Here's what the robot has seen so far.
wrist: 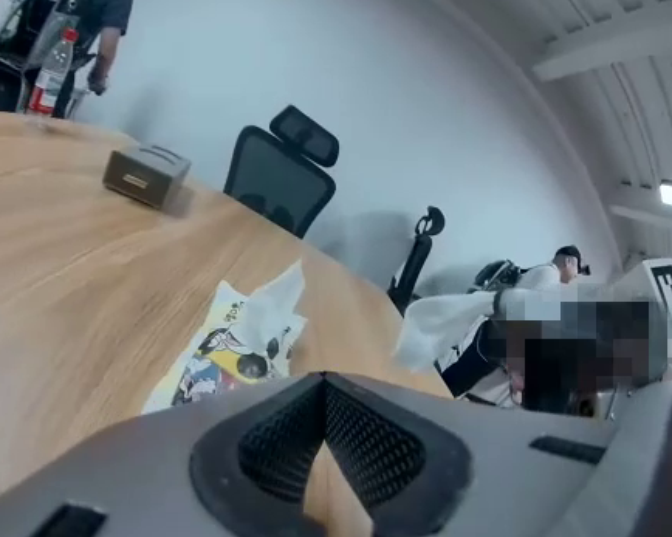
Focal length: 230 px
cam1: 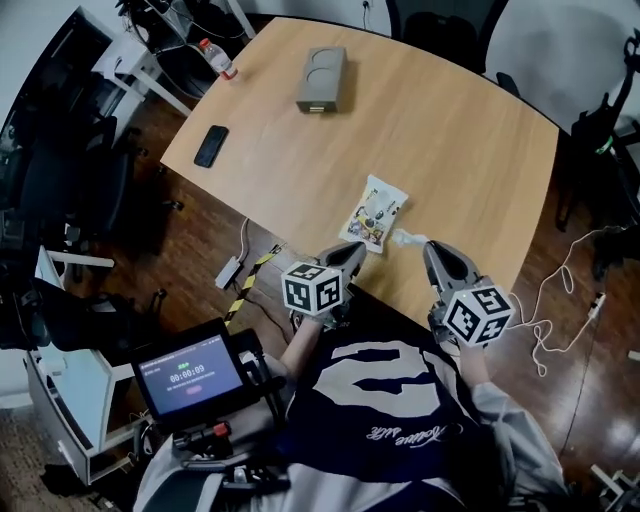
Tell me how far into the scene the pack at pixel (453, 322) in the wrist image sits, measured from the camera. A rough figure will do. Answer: 0.16 m
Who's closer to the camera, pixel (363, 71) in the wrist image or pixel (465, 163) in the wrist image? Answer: Pixel (363, 71) in the wrist image
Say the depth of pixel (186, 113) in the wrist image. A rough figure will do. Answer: 1.14 m
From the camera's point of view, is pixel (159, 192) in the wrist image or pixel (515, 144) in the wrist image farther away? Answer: Pixel (515, 144) in the wrist image
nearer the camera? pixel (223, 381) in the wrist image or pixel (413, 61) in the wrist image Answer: Pixel (223, 381) in the wrist image
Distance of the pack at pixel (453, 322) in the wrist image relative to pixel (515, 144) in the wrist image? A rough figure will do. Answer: 2.11 m
